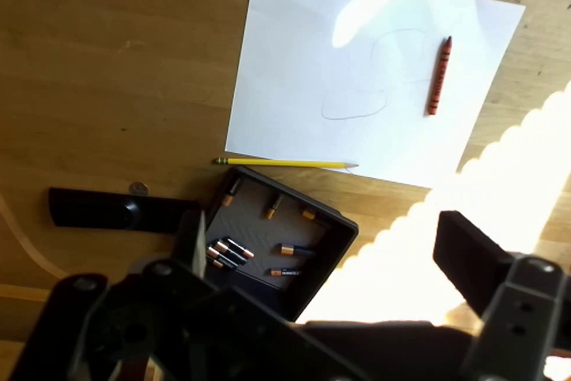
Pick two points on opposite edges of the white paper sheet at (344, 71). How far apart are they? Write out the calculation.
Physical size ≈ 28.0 cm
Endpoints: (241, 53), (485, 97)
Size in the image = √((485 - 241)² + (97 - 53)²) = 248 px
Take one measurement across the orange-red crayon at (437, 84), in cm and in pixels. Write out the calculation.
Physical size ≈ 8.6 cm
Endpoints: (431, 114), (449, 36)
Size in the image = √((449 - 431)² + (114 - 36)²) = 80 px
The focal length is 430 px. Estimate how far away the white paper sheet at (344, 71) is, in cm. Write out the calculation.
Distance = focal length × physical size / size in the image = 430 × 28.0 / 248 = 48.5 cm
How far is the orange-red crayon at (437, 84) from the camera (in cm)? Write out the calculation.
Distance = focal length × physical size / size in the image = 430 × 8.6 / 80 = 46.2 cm
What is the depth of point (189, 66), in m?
0.491
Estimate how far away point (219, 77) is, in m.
0.494
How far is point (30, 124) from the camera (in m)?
0.531
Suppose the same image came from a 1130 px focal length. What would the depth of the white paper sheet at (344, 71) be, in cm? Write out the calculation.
Distance = focal length × physical size / size in the image = 1130 × 28.0 / 248 = 127.6 cm
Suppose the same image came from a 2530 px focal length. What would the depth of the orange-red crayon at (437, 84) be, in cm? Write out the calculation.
Distance = focal length × physical size / size in the image = 2530 × 8.6 / 80 = 272.0 cm
